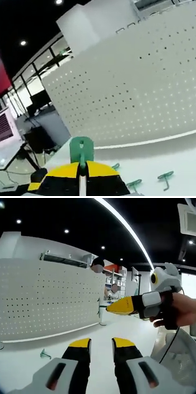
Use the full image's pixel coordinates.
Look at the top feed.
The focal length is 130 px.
the green hook at <82, 149> aperture needed - 2.5 centimetres
closest to lens, the green hook at <82, 149> or the plate at <156, 80> - the green hook
